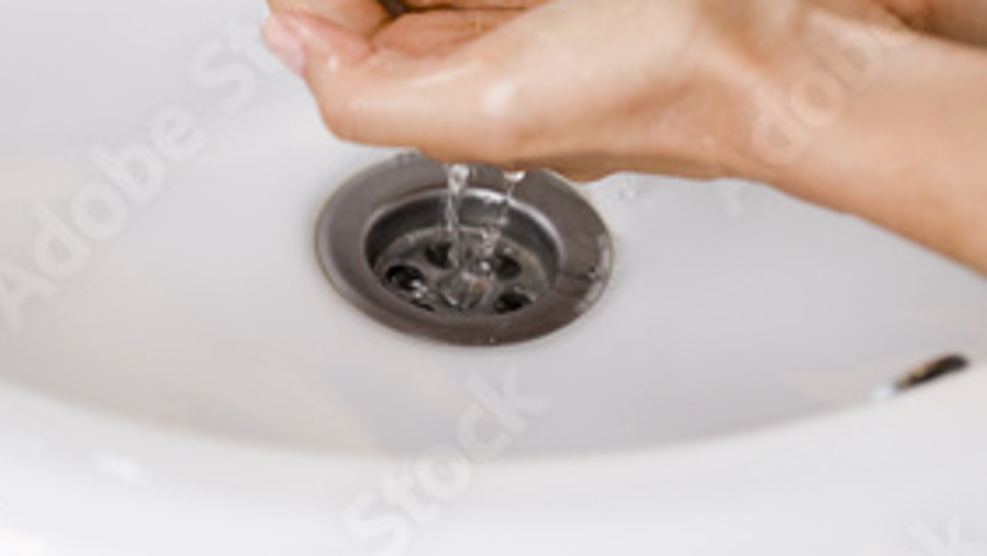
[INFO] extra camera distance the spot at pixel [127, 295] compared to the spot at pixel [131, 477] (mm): 163
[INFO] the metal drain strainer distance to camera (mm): 814
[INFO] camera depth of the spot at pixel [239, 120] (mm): 824
